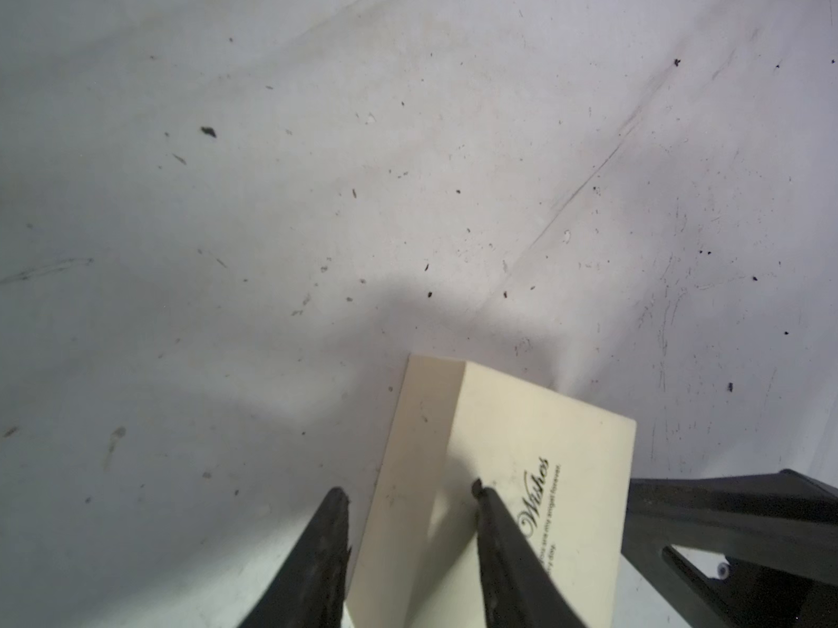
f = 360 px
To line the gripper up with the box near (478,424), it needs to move 1.7 centimetres to the right.
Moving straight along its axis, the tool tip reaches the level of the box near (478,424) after 1.2 centimetres.
